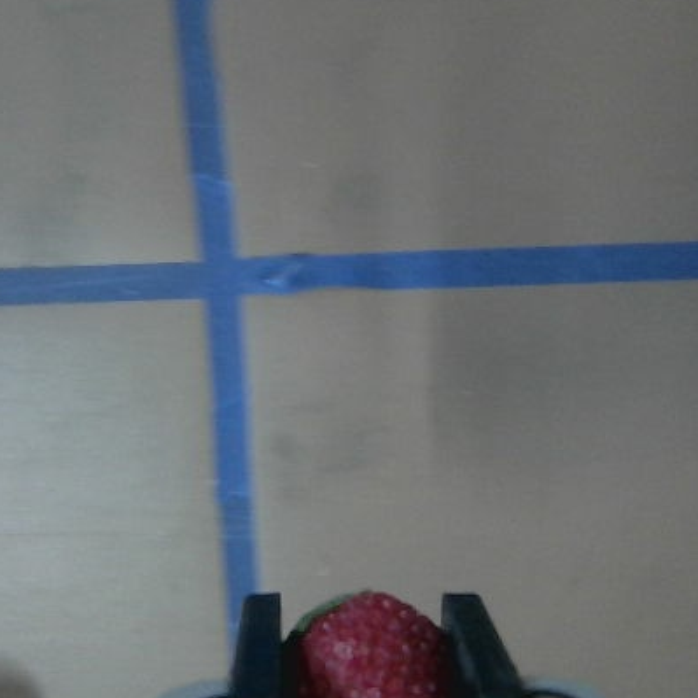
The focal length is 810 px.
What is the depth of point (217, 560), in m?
0.23
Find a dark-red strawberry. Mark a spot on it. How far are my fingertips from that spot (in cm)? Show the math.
Where the fingertips would meet: at (361, 646), depth ≈ 16.0 cm
Dark-red strawberry: at (369, 658), depth ≈ 13.1 cm
Ahead = object depth - fingertip depth = 13.1 - 16.0 = -2.9 cm
Right of the fingertips ≈ -0.1 cm
Down from the fingertips ≈ -0.9 cm
Total distance = √(ahead² + right² + down²) = √((-2.9)² + (-0.1)² + (-0.9)²) = 3.0 cm
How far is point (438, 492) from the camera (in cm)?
22.6
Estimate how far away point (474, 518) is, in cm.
22.7
